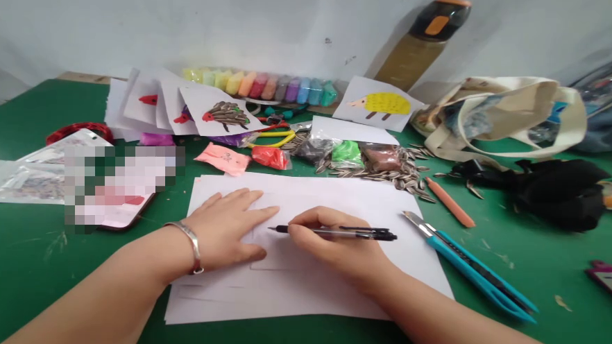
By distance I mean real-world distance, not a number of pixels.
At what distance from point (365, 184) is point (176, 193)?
285mm

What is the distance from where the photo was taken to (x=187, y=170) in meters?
0.299

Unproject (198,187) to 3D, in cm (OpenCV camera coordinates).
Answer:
(-15.4, 3.0, 28.5)

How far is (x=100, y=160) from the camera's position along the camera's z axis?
0.283 m

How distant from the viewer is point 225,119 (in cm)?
33.7

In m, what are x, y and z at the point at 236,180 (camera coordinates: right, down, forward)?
(-0.104, 0.017, 0.307)

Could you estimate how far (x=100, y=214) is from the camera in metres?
0.215

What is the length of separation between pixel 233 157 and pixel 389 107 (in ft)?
1.121

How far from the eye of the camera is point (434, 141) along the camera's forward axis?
45.1 cm

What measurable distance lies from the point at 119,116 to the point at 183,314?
12.58 inches

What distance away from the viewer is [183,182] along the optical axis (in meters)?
0.285

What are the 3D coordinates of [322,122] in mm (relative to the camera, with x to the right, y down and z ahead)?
(30, -132, 444)

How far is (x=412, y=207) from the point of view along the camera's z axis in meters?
0.353

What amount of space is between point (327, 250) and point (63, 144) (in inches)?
16.33

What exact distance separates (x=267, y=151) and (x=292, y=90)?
0.206 metres

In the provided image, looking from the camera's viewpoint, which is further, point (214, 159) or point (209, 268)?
point (214, 159)

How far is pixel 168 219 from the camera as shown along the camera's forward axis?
0.240 m

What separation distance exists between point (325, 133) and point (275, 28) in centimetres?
27.4

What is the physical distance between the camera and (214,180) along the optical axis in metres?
0.298
